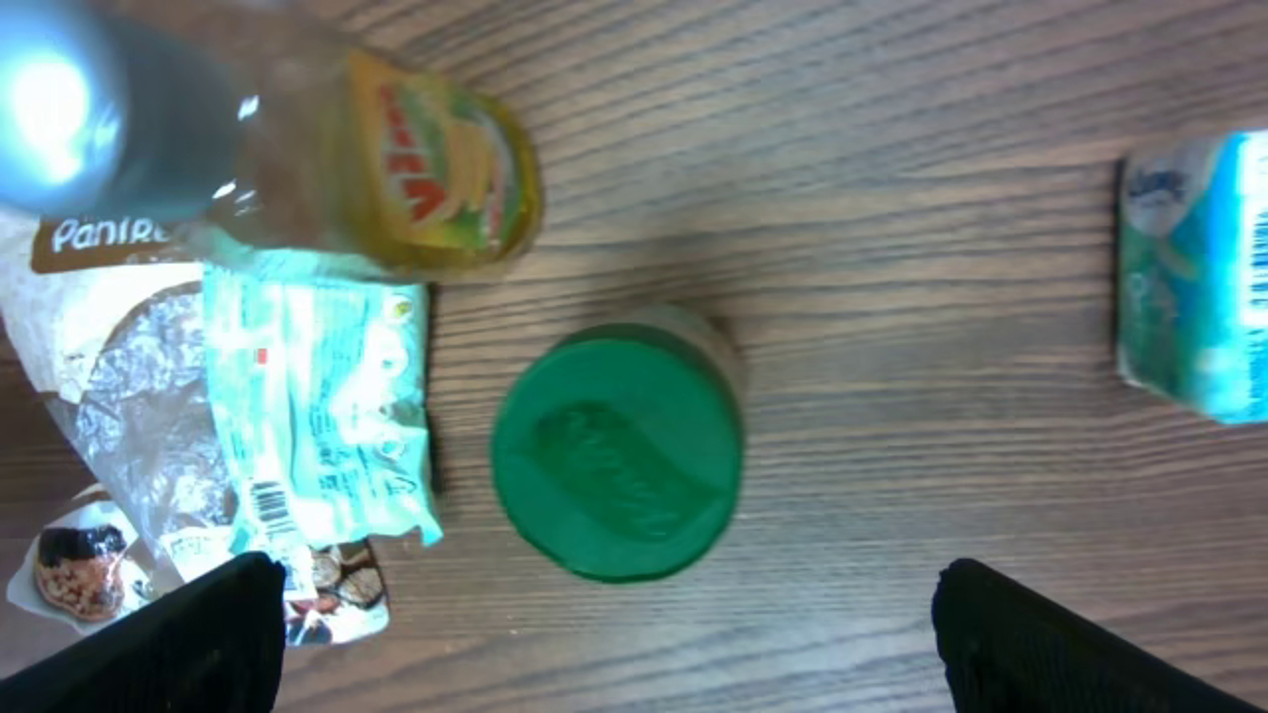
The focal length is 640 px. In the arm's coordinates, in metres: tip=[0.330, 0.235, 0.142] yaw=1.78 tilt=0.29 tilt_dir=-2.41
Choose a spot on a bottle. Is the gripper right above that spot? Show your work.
Bottle: at (201, 117)
Going straight down, the gripper lands at: (667, 447)
Error right in the picture ≈ -0.067 m
Error up in the picture ≈ 0.069 m
Picture right, in the arm's axes = (cos(yaw), sin(yaw)) = (cos(1.78), sin(1.78)) = (-0.208, 0.978)
Picture up, in the arm's axes = (-sin(yaw), cos(yaw)) = (-0.978, -0.208)
Move = error right * picture right + error up * picture up = -0.067 * (-0.208, 0.978) + 0.069 * (-0.978, -0.208) = (-0.054, -0.080) m
Goal = tip + move = (0.330, 0.235) + (-0.054, -0.080) = (0.276, 0.155) m
Length of the move = sqrt((-0.054)^2 + (-0.080)^2) = 0.097 m
Lined up (within 0.02 m)? 0.097 >= 0.02, so no
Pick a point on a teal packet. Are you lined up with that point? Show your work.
Teal packet: at (1195, 181)
Going straight down, the gripper lands at: (667, 447)
Error right in the picture ≈ 0.133 m
Error up in the picture ≈ 0.067 m
Picture right, in the arm's axes = (cos(yaw), sin(yaw)) = (cos(1.78), sin(1.78)) = (-0.208, 0.978)
Picture up, in the arm's axes = (-sin(yaw), cos(yaw)) = (-0.978, -0.208)
Move = error right * picture right + error up * picture up = 0.133 * (-0.208, 0.978) + 0.067 * (-0.978, -0.208) = (-0.093, 0.116) m
Goal = tip + move = (0.330, 0.235) + (-0.093, 0.116) = (0.237, 0.351) m
Length of the move = sqrt((-0.093)^2 + 0.116^2) = 0.149 m
Lined up (within 0.02 m)? 0.149 >= 0.02, so no
